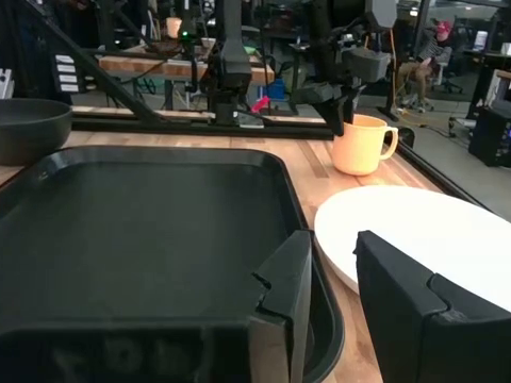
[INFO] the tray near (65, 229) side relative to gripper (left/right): Left.
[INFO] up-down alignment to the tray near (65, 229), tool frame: Down: 11.1 cm.
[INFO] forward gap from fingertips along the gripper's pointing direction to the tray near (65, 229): 23.5 cm.
